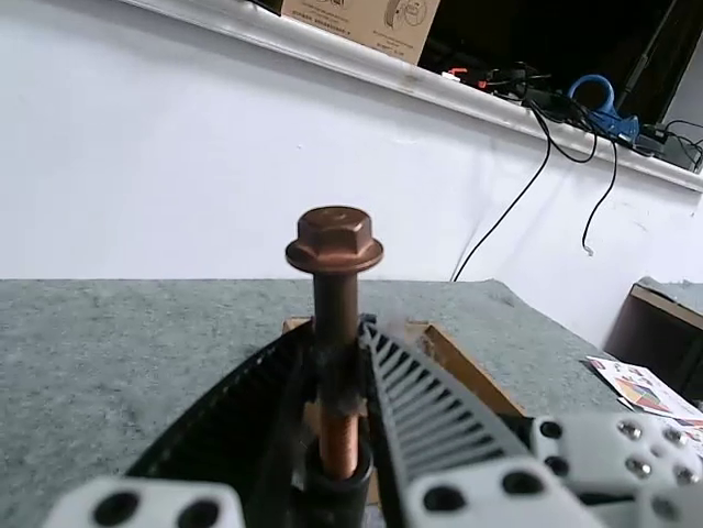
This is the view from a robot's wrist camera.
**how far away is the spot at pixel (523, 152) from the camera in this shot**
0.734 metres

**Work out which of the spot at pixel (162, 285) and the spot at pixel (678, 97) is closer to the camera.**
the spot at pixel (162, 285)

**Estimate depth: the spot at pixel (598, 340).**
1.174 metres

**Range to the spot at pixel (609, 330)?**
1.188 metres

